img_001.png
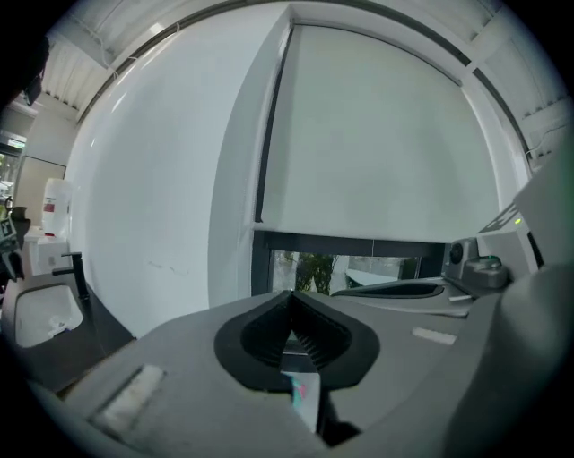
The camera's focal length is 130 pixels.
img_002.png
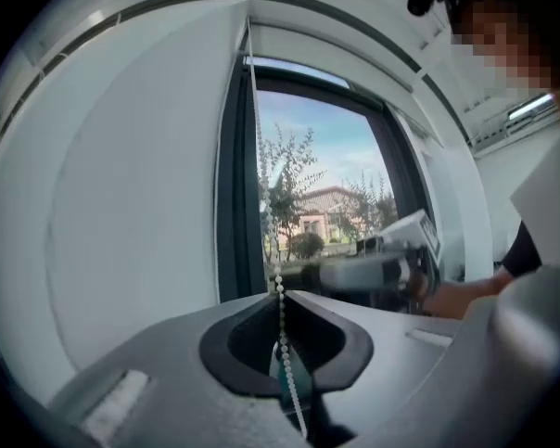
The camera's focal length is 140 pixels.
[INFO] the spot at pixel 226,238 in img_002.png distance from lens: 0.231 m
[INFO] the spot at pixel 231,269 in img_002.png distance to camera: 0.225 m
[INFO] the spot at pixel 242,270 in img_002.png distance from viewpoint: 0.269 m
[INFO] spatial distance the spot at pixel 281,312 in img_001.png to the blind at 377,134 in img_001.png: 0.556 m
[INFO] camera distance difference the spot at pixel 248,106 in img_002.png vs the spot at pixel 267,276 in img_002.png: 0.061 m
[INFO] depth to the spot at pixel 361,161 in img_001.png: 0.356 m
